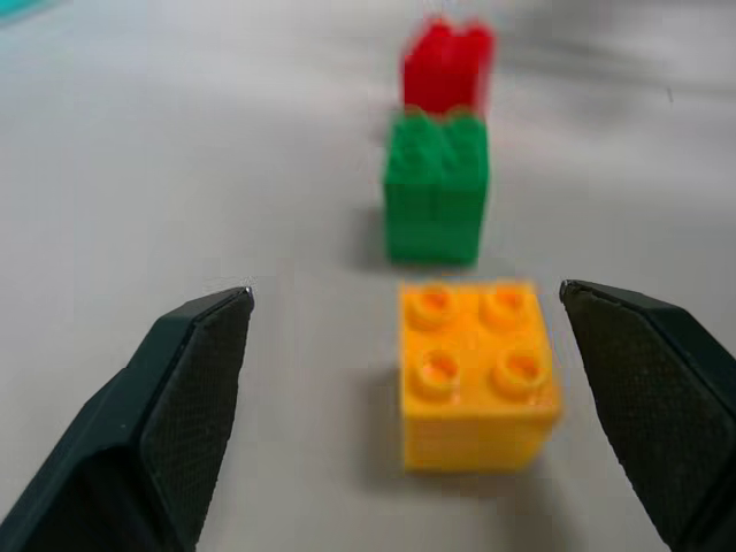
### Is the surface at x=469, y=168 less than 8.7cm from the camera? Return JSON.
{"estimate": false}

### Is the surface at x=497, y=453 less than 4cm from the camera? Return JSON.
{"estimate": false}

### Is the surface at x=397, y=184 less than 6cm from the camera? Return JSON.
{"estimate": false}

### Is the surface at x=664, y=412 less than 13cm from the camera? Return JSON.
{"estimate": true}

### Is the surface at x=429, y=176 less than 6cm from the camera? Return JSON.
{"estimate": false}

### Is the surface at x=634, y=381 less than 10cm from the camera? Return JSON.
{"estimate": true}

